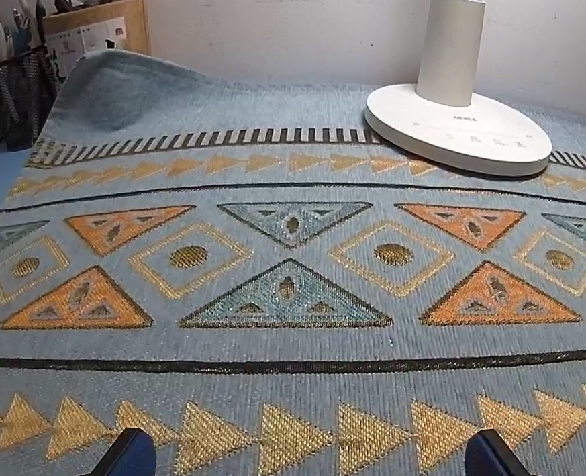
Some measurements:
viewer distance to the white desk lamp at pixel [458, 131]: 11.1 inches
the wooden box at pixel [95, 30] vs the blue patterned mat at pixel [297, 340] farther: The wooden box
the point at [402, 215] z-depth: 8.7 inches
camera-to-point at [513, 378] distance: 5.4 inches
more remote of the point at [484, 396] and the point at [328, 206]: The point at [328, 206]
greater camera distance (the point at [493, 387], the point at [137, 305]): The point at [137, 305]
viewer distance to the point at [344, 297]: 6.8 inches
